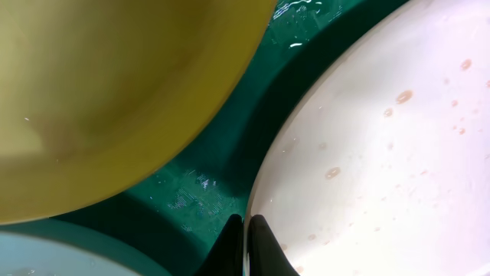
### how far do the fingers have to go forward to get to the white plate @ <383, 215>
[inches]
0.7

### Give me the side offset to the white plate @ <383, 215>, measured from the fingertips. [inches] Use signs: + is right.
+2.6

